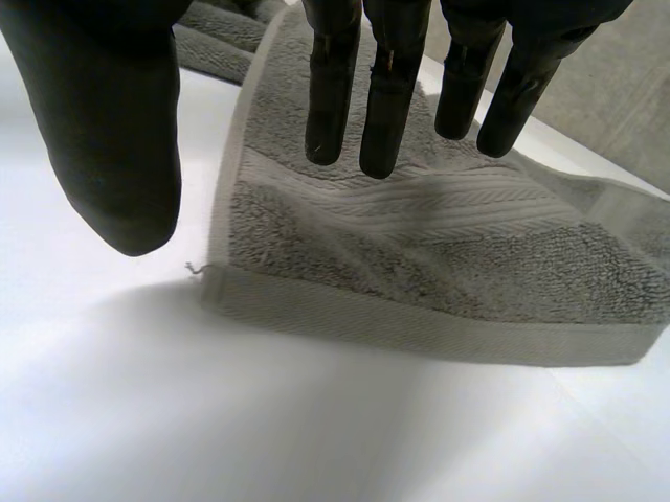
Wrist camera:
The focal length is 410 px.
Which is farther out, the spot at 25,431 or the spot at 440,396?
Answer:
The spot at 440,396.
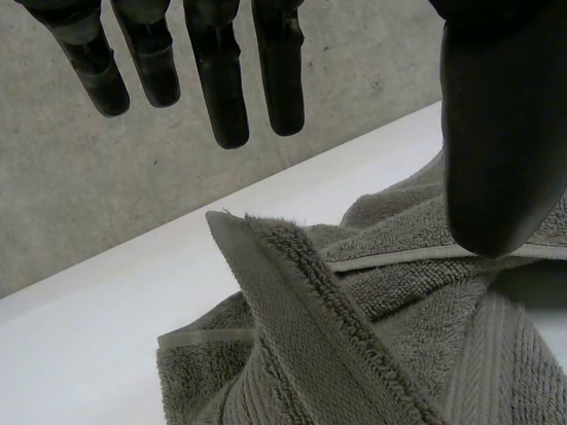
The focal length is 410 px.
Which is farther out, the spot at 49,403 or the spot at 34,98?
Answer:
The spot at 34,98.
